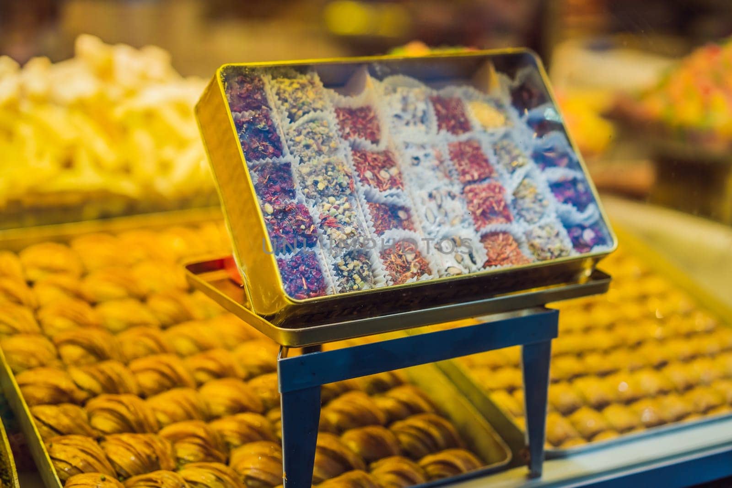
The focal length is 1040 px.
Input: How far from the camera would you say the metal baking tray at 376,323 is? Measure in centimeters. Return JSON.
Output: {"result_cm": 69.8}
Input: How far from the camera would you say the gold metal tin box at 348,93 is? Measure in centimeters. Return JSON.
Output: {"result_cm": 74.8}
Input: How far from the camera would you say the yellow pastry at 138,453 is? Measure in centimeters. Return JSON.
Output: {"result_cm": 74.5}
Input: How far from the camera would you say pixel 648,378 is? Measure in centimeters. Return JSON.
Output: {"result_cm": 98.5}
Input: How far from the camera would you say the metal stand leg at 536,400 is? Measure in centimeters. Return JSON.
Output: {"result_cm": 80.1}
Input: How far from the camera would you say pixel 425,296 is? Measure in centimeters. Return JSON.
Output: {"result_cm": 71.6}
